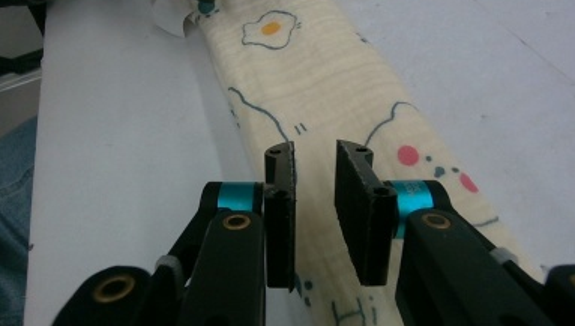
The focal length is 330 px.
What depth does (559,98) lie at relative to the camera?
14.3cm

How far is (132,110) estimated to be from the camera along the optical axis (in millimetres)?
185

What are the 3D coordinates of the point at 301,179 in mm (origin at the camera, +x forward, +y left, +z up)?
(113, -5, -6)

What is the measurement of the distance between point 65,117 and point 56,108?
1.3 centimetres

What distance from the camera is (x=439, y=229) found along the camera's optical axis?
0.200 ft

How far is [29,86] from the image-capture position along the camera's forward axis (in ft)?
3.961

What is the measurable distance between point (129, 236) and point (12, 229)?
7.63 inches

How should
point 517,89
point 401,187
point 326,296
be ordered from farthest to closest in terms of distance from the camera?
point 517,89 → point 326,296 → point 401,187

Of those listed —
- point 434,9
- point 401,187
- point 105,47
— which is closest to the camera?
point 401,187

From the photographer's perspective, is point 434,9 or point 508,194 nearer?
point 508,194

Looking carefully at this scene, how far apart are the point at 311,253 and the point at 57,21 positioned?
27.0 centimetres

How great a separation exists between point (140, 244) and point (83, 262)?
28 millimetres

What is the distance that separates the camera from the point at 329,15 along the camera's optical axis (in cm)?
17.3

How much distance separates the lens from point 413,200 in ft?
0.242

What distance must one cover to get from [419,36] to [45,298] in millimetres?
220

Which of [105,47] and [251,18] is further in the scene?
[105,47]

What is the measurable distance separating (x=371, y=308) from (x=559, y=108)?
12.1cm

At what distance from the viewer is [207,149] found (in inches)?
6.40

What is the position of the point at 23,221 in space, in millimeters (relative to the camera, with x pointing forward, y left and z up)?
(265, 219, -48)

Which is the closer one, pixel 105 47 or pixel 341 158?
pixel 341 158

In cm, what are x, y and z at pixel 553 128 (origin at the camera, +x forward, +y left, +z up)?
(13.7, -11.1, 1.5)

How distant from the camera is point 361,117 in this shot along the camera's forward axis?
0.132m

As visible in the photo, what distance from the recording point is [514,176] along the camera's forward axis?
131 millimetres
